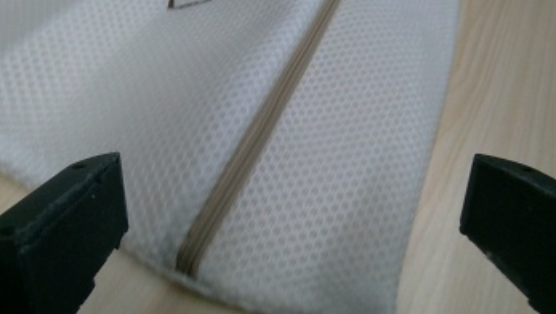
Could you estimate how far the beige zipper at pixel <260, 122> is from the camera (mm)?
The depth of the beige zipper at pixel <260, 122> is 155 mm.

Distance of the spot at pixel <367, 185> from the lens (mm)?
The camera is separated from the spot at pixel <367, 185> by 150 mm.

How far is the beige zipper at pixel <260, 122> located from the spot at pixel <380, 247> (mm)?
The distance separating the beige zipper at pixel <260, 122> and the spot at pixel <380, 247> is roughly 71 mm.

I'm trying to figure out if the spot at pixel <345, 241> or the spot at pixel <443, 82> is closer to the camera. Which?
Of the spot at pixel <345, 241> and the spot at pixel <443, 82>, the shallower in depth is the spot at pixel <345, 241>.

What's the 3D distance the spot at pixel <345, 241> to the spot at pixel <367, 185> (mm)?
In the real scene, the spot at pixel <345, 241> and the spot at pixel <367, 185> are separated by 27 mm, point to point.

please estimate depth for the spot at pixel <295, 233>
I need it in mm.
Looking through the camera, the spot at pixel <295, 233> is about 136 mm away.

